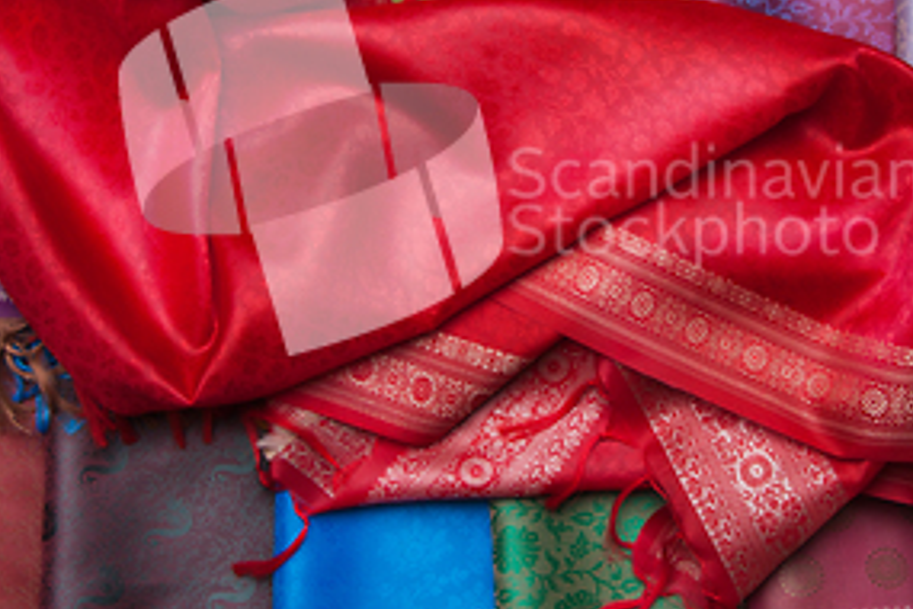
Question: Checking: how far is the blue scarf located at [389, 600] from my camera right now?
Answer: 0.694 m.

